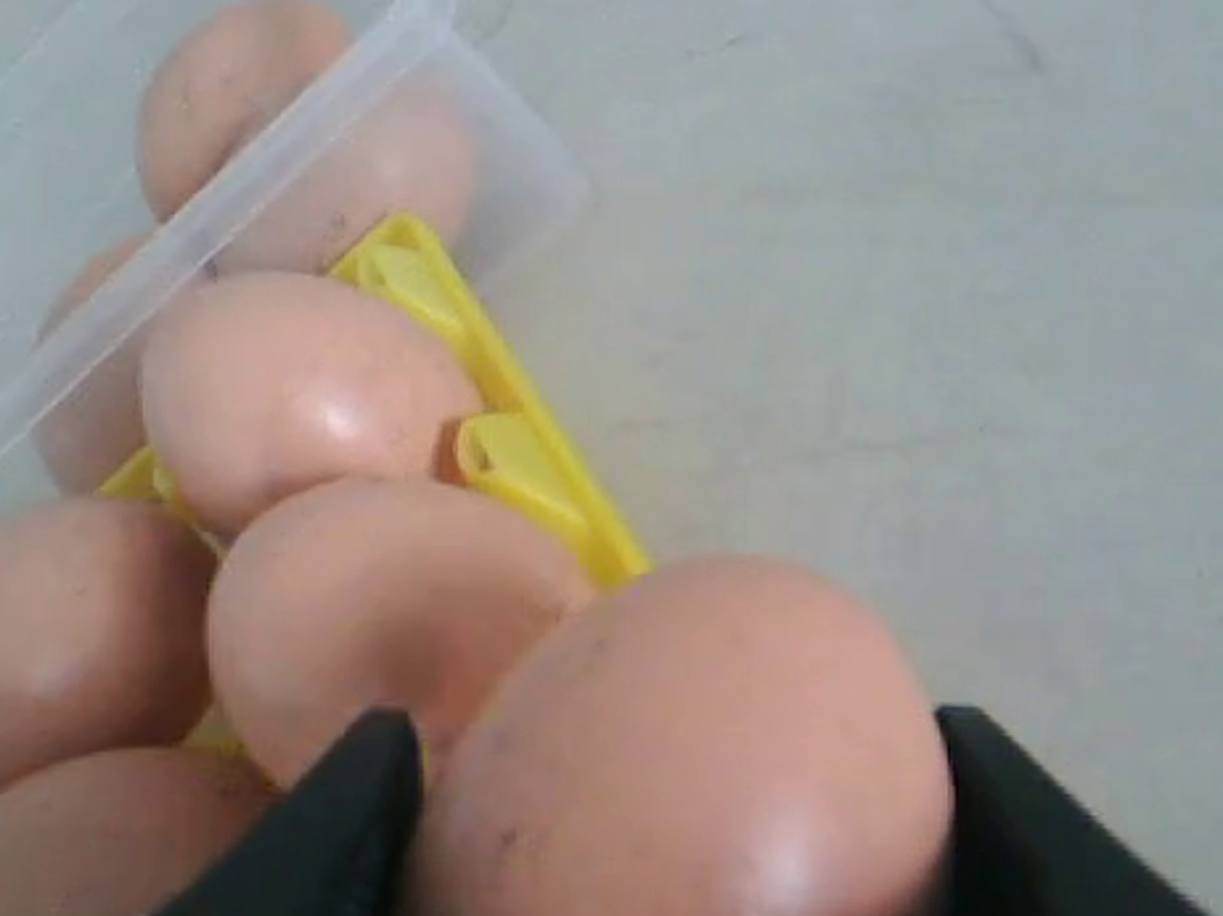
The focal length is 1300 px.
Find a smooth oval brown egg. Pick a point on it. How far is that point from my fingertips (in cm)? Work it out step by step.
Where the fingertips would meet: at (672, 803), depth ≈ 12.0 cm
Smooth oval brown egg: at (287, 385), depth ≈ 17.5 cm
Forward = object depth - fingertip depth = 17.5 - 12.0 = 5.5 cm
Right of the fingertips ≈ -5.2 cm
Down from the fingertips ≈ -4.1 cm
Total distance = sqrt(forward^2 + right^2 + down^2) = sqrt(5.5^2 + (-5.2)^2 + (-4.1)^2) = 8.6 cm
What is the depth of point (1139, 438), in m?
0.176
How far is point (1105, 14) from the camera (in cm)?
21.1
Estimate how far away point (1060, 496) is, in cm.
17.7
